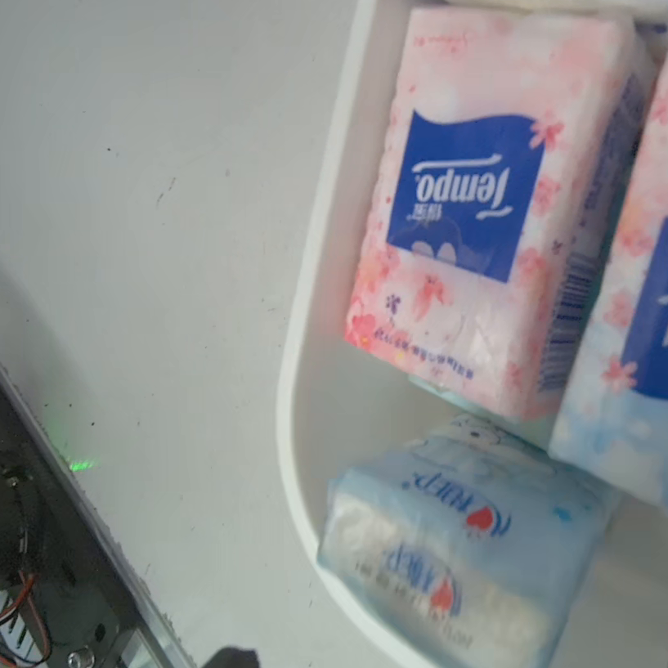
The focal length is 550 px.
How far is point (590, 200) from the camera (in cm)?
10.1
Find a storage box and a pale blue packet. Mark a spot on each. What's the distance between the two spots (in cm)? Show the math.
Storage box: pixel (314, 312), depth ≈ 11.7 cm
Pale blue packet: pixel (454, 559), depth ≈ 9.7 cm
Offset across the image ≈ 5.0 cm
Depth offset = 11.7 − 9.7 = 2.0 cm
Straight-line distance = √(offset across the image² + depth offset²) = √(5.0² + 2.0²) = 5.4 cm
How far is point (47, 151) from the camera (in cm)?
27.6
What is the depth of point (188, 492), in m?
0.241
